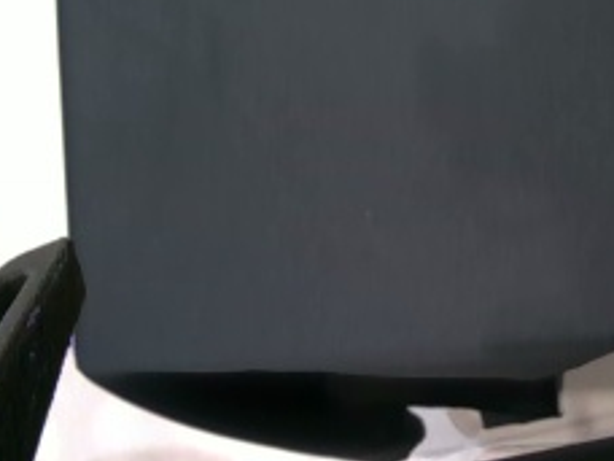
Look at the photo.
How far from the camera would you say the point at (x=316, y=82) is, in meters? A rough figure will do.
Roughly 0.41m from the viewpoint.
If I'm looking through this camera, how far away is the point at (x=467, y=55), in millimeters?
I'd estimate 386mm.
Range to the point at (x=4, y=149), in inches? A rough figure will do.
Close to 57in.
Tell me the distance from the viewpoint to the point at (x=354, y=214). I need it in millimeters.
Its depth is about 399mm.
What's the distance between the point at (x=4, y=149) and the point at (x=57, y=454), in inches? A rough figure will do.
Best guess: 20in.
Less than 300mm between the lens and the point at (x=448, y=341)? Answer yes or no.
no
